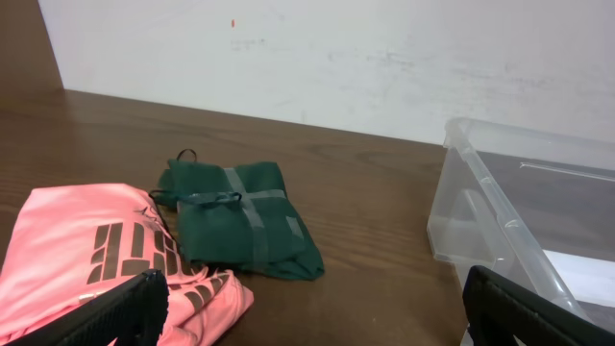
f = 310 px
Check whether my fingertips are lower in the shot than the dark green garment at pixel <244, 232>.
yes

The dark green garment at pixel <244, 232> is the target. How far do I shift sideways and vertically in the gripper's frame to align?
57mm left, then 95mm down

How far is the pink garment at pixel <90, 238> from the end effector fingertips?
238mm

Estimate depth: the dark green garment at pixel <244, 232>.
274mm

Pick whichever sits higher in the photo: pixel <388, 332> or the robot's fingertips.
the robot's fingertips

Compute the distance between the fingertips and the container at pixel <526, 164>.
358mm

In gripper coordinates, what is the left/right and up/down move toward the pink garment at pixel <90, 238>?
178mm left, then 86mm down

